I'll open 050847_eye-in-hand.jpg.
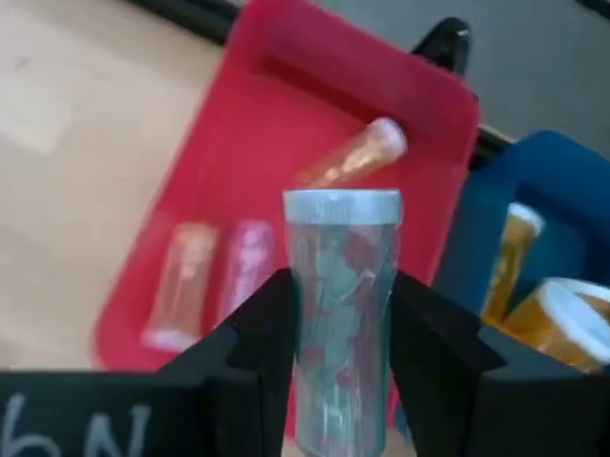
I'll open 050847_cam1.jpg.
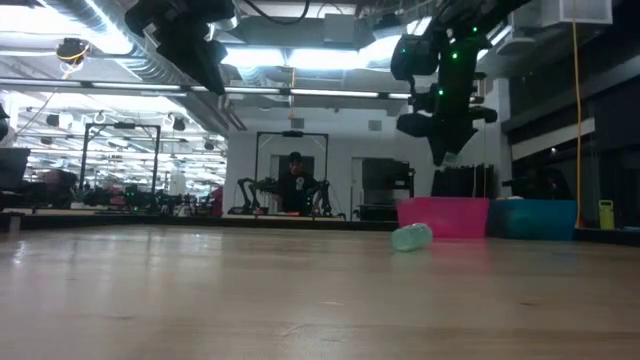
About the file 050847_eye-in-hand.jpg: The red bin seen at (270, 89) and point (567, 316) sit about 20.1 cm from each other.
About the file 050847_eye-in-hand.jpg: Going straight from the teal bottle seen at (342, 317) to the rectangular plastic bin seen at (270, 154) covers 16.8 cm.
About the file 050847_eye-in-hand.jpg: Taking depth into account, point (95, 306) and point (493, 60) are 135.2 cm apart.
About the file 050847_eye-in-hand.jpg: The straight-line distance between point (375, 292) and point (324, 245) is 1.6 cm.
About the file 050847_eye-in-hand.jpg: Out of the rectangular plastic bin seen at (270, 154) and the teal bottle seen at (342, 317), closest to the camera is the teal bottle.
